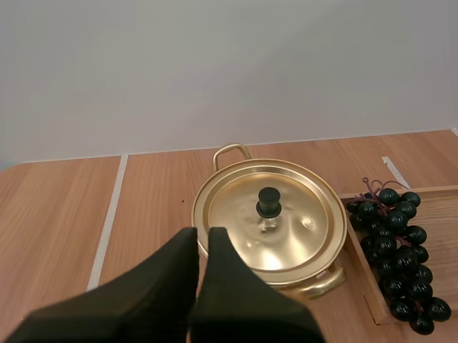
> narrower than 1 cm, the lid knob?
nope
> How far from the camera would you say the gold pot is? Answer in cm. No need to be exact.
29 cm or so.
> Check the length of the lid knob. Answer in cm. No need to be exact.
Maybe 3 cm.
> The gold pot at (x=288, y=239) is how far from the lid knob at (x=268, y=206)? Answer in cm. No need to be exact.
It comes to 4 cm.
